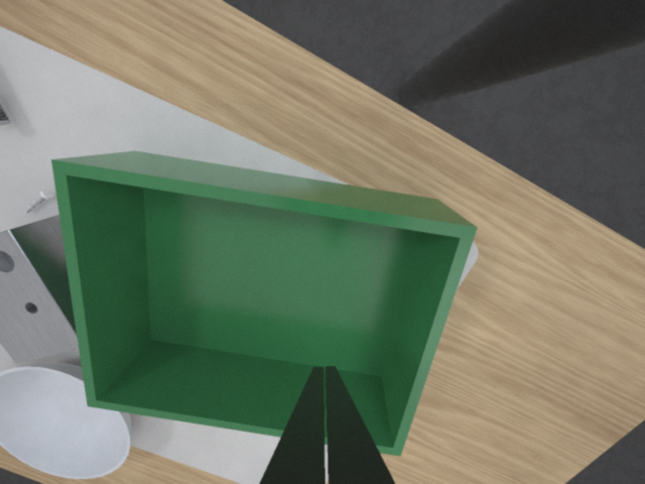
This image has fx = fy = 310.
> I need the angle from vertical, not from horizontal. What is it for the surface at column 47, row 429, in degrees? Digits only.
48
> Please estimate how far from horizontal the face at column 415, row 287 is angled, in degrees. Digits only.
90
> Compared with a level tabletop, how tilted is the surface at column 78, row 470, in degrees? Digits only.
64
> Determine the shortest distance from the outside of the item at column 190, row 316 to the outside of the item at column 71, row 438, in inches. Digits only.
1.3
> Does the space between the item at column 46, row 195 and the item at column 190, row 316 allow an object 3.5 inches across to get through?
no
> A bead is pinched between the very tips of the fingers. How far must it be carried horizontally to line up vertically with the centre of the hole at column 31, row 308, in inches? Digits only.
7.7
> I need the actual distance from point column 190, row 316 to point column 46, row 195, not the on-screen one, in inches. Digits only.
5.4
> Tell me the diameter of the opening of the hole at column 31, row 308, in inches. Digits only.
0.3
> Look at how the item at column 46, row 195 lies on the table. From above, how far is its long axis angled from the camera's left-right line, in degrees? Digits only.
33
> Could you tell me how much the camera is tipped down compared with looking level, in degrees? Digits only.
70
